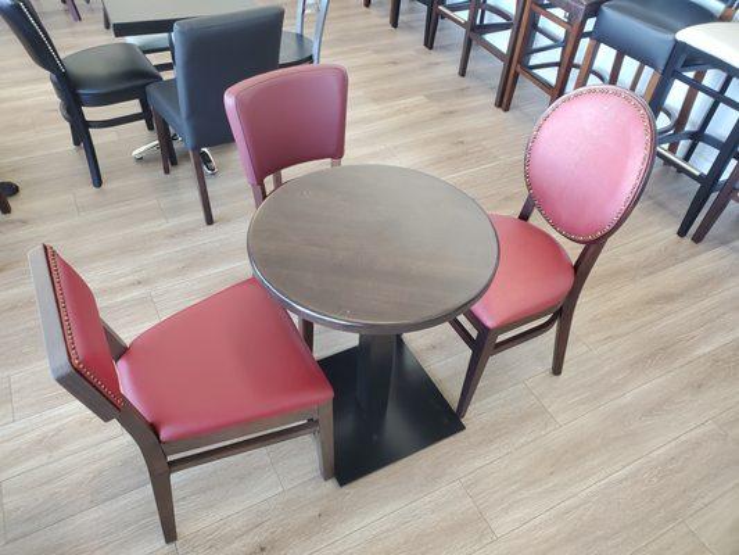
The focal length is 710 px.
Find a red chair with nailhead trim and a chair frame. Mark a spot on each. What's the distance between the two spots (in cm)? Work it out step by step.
Red chair with nailhead trim: pixel (576, 206), depth ~ 183.0 cm
Chair frame: pixel (552, 314), depth ~ 195.5 cm
Gap in the image plane ~ 28.7 cm
Depth gap = 195.5 - 183.0 = 12.5 cm
Straight-line distance = sqrt(gap in the image plane**2 + depth gap**2) = sqrt(28.7**2 + 12.5**2) = 31.3 cm
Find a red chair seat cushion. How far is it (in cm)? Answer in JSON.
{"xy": [221, 365], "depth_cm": 160.1}
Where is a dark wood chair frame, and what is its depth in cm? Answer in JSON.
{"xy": [146, 433], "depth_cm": 145.3}
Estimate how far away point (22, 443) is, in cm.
190.1
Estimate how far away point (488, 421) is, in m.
2.031
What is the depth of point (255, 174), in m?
1.910
